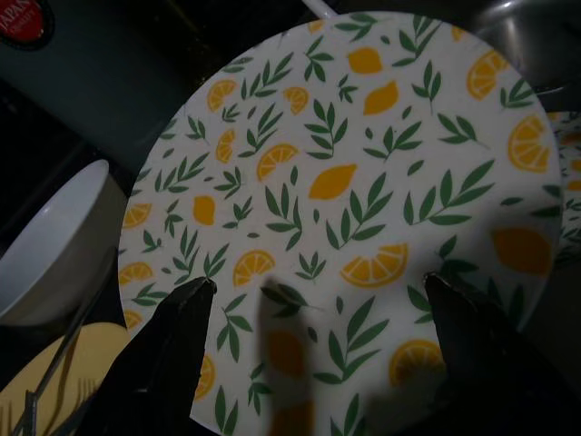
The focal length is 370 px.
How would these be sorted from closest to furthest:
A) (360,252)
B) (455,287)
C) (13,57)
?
(455,287), (360,252), (13,57)

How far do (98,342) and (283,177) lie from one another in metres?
0.165

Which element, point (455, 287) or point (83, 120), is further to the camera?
point (83, 120)

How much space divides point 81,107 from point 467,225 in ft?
1.084

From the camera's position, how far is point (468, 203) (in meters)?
0.119

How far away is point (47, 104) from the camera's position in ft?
1.040

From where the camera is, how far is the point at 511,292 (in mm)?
99

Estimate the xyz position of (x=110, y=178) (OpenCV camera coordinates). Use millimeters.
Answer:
(-142, -32, 282)

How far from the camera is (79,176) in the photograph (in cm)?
33.9

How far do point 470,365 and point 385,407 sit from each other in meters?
0.032

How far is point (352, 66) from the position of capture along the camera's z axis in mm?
161

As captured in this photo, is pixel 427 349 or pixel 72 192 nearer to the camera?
pixel 427 349

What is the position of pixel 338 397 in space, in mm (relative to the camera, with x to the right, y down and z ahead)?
(14, 54, 110)

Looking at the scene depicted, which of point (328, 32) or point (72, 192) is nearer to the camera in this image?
point (328, 32)

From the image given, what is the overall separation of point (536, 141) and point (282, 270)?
3.75 inches

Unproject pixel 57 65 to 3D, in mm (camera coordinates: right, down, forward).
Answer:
(-189, -123, 290)

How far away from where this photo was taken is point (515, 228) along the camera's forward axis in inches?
4.21

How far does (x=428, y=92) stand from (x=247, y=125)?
0.279ft

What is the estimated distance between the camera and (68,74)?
0.972 feet

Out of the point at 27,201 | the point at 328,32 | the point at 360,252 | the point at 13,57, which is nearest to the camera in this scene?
the point at 360,252

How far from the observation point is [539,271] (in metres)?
0.098

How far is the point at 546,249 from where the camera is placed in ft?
0.326

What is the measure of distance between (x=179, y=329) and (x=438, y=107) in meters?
0.118
